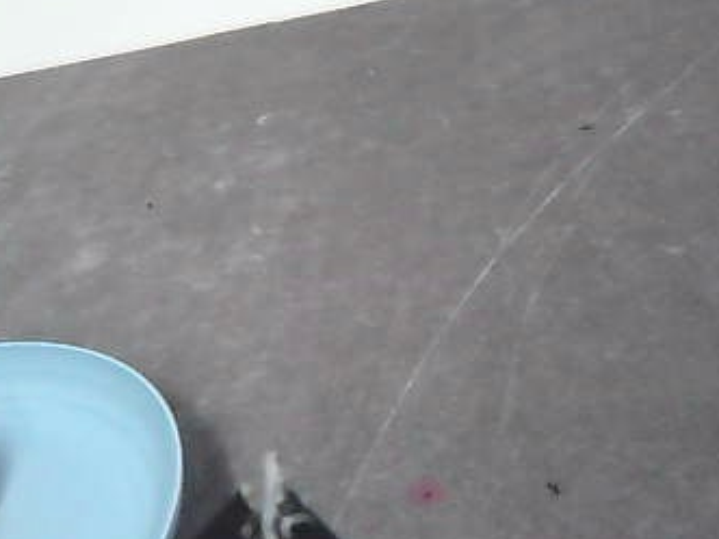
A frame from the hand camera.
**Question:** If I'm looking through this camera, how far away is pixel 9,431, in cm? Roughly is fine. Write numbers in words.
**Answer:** Thirty-five centimetres

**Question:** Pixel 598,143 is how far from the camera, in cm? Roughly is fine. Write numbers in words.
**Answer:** Forty-eight centimetres

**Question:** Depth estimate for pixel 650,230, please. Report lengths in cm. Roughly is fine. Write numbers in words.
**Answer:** Forty centimetres

